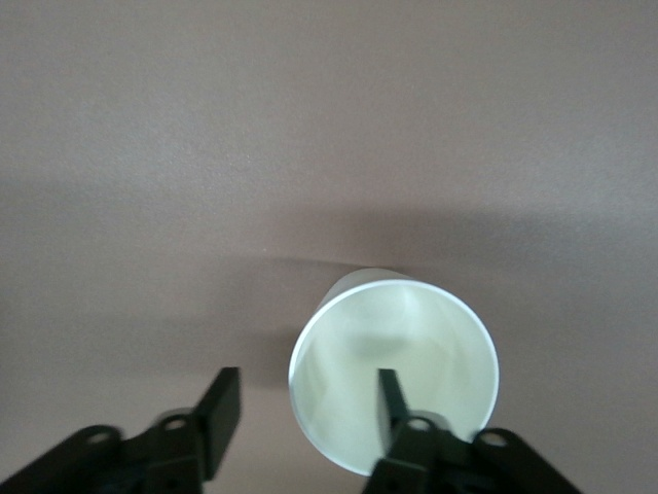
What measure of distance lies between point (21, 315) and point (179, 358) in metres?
0.092

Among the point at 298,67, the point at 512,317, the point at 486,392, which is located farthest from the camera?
the point at 512,317

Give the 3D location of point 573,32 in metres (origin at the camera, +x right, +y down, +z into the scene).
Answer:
(0.128, -0.116, 0.210)

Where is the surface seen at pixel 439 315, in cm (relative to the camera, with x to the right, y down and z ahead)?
(5.4, 3.2, 20.0)

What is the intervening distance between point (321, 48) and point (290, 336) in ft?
0.515

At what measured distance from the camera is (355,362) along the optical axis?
0.715 ft

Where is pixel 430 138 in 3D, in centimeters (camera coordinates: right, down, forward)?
(5.3, -6.1, 21.5)

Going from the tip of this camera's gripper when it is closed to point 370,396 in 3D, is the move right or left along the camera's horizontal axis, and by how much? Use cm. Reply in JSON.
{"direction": "right", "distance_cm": 2.9}

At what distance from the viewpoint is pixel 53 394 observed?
0.754ft

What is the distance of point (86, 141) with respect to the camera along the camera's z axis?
0.694 feet

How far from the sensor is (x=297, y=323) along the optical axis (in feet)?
0.747

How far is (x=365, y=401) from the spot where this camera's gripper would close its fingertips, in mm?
37

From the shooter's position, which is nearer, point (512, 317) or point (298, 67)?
point (298, 67)

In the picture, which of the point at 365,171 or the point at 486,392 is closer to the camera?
the point at 486,392

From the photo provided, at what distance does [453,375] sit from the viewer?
17.7cm

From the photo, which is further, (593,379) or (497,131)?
(593,379)

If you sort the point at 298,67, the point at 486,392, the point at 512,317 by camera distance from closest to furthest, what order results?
the point at 486,392 → the point at 298,67 → the point at 512,317

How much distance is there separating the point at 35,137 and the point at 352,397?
213 mm

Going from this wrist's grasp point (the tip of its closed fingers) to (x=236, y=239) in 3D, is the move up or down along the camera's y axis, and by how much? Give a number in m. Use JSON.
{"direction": "up", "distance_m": 0.069}

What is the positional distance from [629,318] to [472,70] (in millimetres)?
170

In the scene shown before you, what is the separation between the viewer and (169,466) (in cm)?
9.2

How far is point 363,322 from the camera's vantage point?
8.87 inches

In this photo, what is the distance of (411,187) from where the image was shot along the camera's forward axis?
21.9 centimetres

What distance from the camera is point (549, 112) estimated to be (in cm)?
21.5

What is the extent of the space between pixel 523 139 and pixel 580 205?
1.96 inches

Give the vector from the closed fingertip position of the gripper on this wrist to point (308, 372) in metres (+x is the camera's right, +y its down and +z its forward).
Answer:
(0.000, -0.010, 0.007)

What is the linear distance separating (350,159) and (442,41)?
0.078 metres
